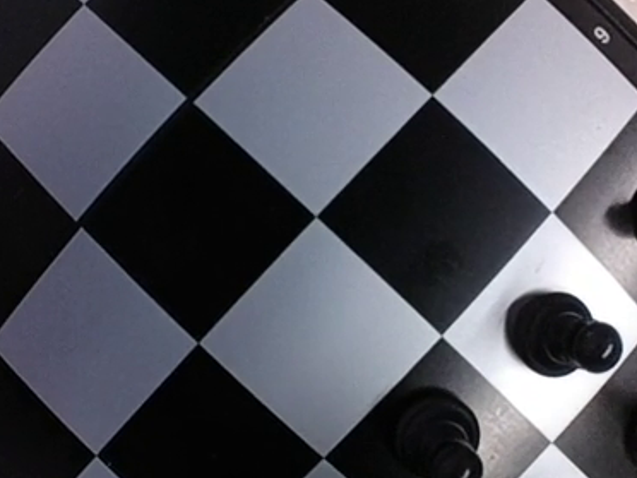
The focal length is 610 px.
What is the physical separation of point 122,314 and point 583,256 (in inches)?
3.47

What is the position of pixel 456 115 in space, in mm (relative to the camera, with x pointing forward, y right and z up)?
(110, 26, 23)

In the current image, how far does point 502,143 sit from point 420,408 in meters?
0.052

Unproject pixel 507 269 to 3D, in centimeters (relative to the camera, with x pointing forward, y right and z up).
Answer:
(10.9, 3.5, -0.6)

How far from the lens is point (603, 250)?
0.357 feet

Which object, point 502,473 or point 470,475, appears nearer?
point 470,475

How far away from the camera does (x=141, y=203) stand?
0.360ft

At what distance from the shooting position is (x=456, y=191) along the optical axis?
109mm

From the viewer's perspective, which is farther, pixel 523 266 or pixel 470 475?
pixel 523 266

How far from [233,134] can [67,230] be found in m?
0.037

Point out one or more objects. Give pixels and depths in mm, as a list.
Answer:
- board [302,83]: 110 mm

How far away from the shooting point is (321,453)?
0.353 feet

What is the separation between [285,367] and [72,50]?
0.075m

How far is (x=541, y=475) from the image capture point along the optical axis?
107mm

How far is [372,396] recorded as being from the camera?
0.108 meters

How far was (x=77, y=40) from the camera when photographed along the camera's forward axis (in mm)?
111

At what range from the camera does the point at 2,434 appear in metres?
0.108
